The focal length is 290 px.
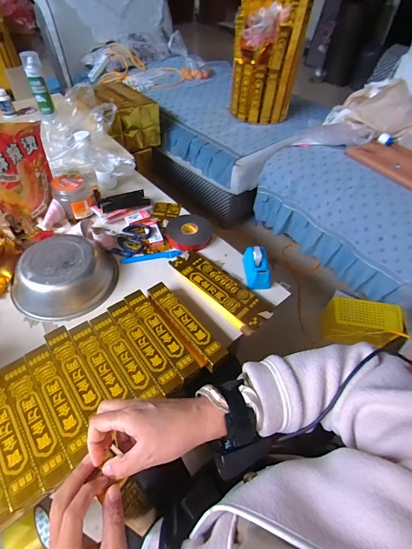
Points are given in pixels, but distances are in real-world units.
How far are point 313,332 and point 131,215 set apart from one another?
2.937 feet

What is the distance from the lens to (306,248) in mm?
1381

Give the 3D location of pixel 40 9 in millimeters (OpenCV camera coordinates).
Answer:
(-1034, -1659, 1826)

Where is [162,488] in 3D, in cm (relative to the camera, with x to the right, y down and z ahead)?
(-8.0, 39.3, 53.5)

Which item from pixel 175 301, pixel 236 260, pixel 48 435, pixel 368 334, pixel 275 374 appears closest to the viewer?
pixel 275 374

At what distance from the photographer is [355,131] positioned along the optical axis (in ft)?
4.246

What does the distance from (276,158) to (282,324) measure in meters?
0.754

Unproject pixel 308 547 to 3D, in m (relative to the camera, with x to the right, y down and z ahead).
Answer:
(0.079, 0.210, 0.224)

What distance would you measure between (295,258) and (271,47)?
3.094 ft

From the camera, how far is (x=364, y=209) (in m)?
1.121

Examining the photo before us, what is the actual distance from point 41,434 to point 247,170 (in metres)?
1.199

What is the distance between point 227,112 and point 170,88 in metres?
0.467

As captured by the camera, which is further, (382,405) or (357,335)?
(357,335)

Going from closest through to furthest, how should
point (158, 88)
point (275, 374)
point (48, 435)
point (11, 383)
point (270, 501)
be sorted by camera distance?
point (270, 501) → point (275, 374) → point (48, 435) → point (11, 383) → point (158, 88)

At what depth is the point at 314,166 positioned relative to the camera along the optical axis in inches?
48.13

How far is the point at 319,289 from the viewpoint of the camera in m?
1.378

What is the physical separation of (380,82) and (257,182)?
2.197ft

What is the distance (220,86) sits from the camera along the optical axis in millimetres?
1728

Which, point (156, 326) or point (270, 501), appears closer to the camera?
point (270, 501)

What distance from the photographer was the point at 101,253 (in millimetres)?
738

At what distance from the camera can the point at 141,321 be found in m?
0.617

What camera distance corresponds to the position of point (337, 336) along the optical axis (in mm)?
1199

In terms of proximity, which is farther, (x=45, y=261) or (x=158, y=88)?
(x=158, y=88)
